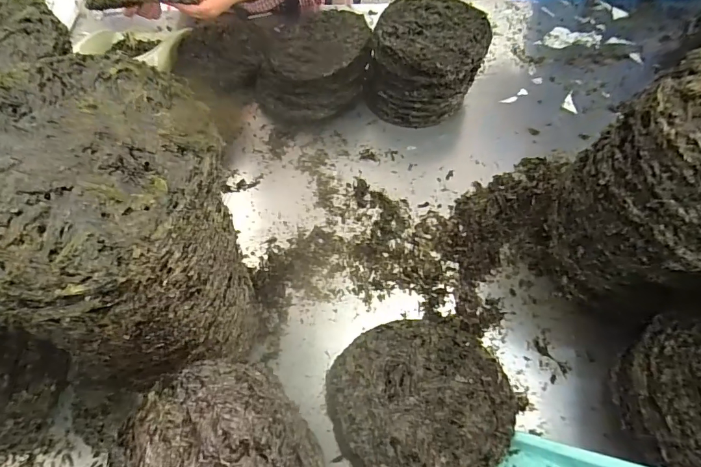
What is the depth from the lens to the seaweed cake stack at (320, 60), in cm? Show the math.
Edges: (260, 65), (367, 65)
Real span across the view ~ 21.4 cm
Span in pixels = 367 - 260 = 107 px
Focal length ~ 400 px
Depth = focal length * real span / span in pixels = 400 * 21.4 / 107 = 80.0 cm
